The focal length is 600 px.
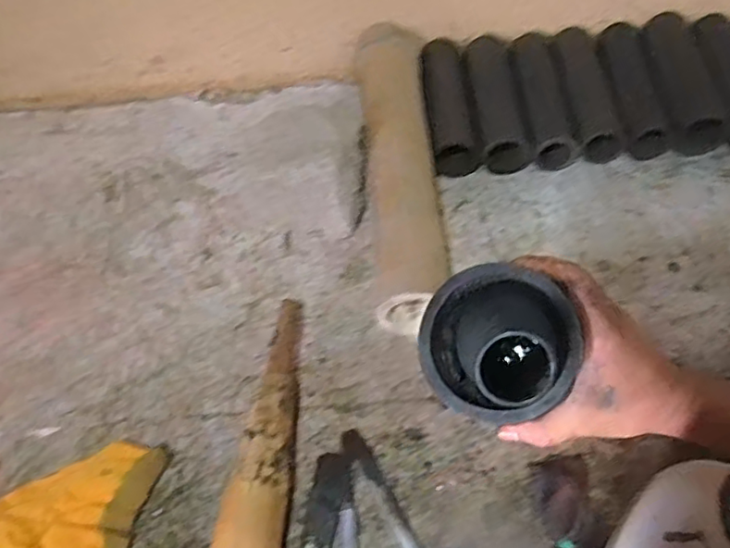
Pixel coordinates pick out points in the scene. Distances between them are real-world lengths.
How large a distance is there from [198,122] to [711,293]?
65.2 cm

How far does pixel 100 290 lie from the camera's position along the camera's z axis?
0.68 meters

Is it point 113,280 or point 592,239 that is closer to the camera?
point 592,239

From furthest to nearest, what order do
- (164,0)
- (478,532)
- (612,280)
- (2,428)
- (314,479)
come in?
(164,0) → (2,428) → (612,280) → (314,479) → (478,532)

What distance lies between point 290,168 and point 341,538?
342mm

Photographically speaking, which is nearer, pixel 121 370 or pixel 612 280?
pixel 612 280

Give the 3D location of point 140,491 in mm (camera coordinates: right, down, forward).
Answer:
(-182, 184, 534)

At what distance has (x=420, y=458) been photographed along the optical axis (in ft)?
1.62

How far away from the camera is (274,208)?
2.121 feet

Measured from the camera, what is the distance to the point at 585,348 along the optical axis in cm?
36.5

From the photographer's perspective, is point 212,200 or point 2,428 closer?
point 2,428

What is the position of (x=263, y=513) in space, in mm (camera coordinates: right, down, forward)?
(-73, 179, 454)

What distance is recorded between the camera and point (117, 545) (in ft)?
1.65

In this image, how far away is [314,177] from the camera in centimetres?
60.7

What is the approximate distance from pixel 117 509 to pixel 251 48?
1.783 feet

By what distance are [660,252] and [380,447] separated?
337 millimetres

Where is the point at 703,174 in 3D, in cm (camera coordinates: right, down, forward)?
(36.9, -11.0, 60.2)

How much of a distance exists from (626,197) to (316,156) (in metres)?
0.33

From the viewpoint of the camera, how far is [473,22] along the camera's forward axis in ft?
2.40

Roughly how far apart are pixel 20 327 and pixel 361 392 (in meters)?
0.36

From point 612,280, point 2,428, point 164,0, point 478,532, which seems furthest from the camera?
point 164,0

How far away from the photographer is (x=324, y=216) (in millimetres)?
640

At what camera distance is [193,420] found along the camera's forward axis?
566 mm
